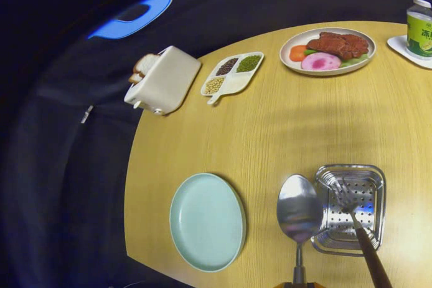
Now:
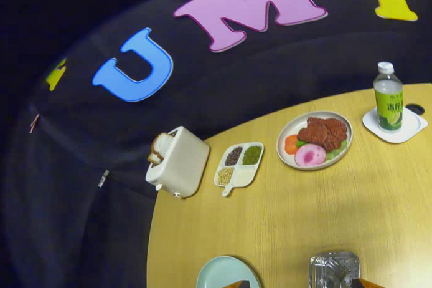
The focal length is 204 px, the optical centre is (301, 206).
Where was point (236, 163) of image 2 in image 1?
[228, 72]
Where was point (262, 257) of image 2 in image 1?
[249, 171]
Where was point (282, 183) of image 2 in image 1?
[282, 88]
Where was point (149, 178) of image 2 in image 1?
[127, 97]
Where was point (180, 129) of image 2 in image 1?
[168, 49]
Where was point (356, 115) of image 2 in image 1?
[379, 37]
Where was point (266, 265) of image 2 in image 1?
[252, 185]
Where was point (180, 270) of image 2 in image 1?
[154, 197]
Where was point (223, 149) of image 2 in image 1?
[216, 62]
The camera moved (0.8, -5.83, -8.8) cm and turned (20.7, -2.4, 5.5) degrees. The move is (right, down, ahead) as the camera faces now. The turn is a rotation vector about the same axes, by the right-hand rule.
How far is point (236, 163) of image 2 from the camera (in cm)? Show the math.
Same point in image 1: (228, 72)
Lens distortion: too large to triangulate
Estimated depth ≈ 57.6 cm
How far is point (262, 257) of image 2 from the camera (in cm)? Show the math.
Same point in image 1: (249, 171)
Lens distortion: too large to triangulate
Estimated depth ≈ 43.4 cm
